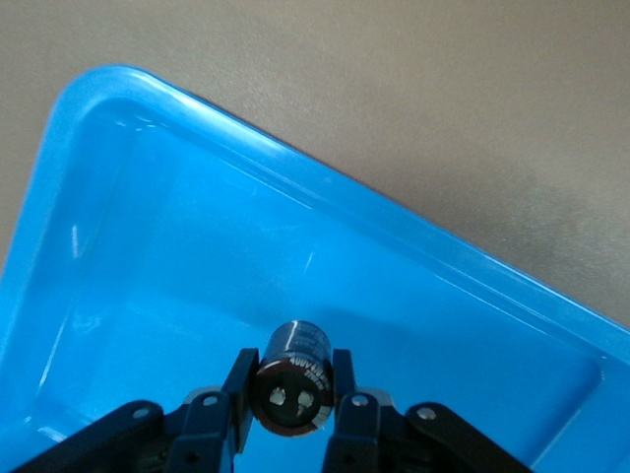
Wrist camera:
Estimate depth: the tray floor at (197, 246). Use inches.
approximately 8.3 inches

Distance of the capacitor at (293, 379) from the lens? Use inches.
approximately 5.3 inches

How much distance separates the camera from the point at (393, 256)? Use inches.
approximately 8.0 inches

